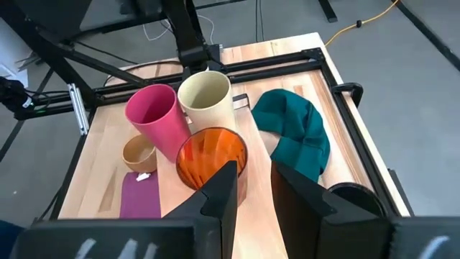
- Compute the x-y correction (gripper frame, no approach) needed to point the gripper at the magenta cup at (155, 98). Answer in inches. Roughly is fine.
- Left: 5 in; down: 1 in
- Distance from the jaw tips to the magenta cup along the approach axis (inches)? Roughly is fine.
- Around 10 in
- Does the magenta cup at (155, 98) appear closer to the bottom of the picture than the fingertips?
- No
